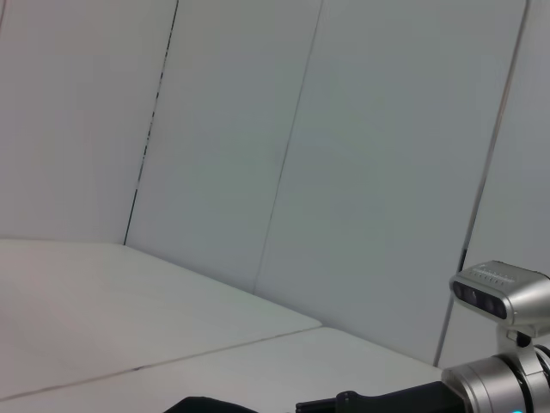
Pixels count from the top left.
How far does the point at (x=410, y=104) lie from the point of view of this shot?
Answer:
~89.7 centimeters
How far does the point at (x=293, y=321) lie from the point of view of this shot?
Answer:
~91.7 centimeters
How far does the point at (x=241, y=124) lie from the point of view of this shot?
Answer:
~107.8 centimeters
How far does the point at (x=95, y=108) lie from the point of view of this shot?
Answer:
~108.9 centimeters
